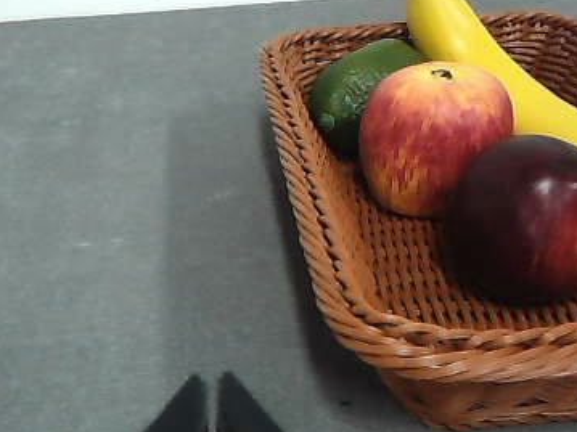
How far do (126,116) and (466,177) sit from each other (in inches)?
10.50

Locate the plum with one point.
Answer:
[531, 216]

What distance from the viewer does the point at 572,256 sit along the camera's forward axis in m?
0.282

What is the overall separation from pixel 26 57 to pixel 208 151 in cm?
25.0

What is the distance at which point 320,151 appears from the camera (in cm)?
36.1

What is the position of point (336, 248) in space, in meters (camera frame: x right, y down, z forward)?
(0.016, 0.011, 0.255)

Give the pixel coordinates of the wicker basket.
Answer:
(362, 293)

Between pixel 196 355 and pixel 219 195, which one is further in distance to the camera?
pixel 219 195

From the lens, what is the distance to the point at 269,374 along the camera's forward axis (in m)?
0.288

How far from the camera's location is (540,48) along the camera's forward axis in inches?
18.10

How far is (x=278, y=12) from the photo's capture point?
0.694 m

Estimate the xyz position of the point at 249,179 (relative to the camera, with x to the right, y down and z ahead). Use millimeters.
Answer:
(-22, -21, 421)

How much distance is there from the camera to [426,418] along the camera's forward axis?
0.260 metres

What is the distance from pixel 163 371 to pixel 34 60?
398mm

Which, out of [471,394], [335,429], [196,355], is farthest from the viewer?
[196,355]

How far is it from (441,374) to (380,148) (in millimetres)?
150

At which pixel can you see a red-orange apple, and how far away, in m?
(433, 134), 0.327 m

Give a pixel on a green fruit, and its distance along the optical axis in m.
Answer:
(354, 90), 0.389 m

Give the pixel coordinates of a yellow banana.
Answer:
(507, 76)

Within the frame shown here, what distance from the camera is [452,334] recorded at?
0.220 meters

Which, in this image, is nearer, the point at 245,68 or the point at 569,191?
the point at 569,191

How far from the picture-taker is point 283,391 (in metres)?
0.280
